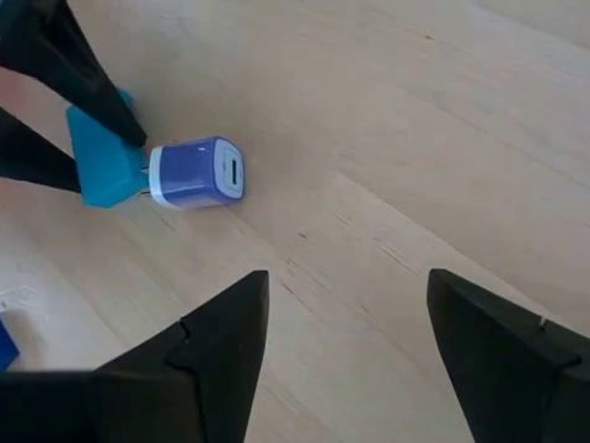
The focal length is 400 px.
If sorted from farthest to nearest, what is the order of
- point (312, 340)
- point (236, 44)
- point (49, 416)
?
point (236, 44) → point (312, 340) → point (49, 416)

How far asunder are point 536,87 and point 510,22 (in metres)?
0.031

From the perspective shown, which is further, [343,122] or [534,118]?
[343,122]

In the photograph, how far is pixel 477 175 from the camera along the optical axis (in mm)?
161

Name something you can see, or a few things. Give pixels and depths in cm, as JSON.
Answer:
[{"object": "plug", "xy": [198, 174], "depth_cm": 18.1}]

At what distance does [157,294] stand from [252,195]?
0.075 metres

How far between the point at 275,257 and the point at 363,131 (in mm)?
72

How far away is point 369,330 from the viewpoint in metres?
0.170

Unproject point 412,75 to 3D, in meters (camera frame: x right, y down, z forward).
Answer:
(0.053, -0.066, 0.177)

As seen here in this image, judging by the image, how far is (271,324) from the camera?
18.8cm

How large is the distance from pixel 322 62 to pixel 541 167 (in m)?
0.110

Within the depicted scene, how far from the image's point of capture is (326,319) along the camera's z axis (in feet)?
0.584

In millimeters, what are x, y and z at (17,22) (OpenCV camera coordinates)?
(-109, -78, 161)

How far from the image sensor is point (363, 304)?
0.566 ft

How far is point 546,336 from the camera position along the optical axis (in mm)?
65

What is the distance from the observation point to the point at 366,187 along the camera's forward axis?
0.586 ft

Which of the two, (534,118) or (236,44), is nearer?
(534,118)

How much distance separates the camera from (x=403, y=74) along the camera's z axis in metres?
0.178
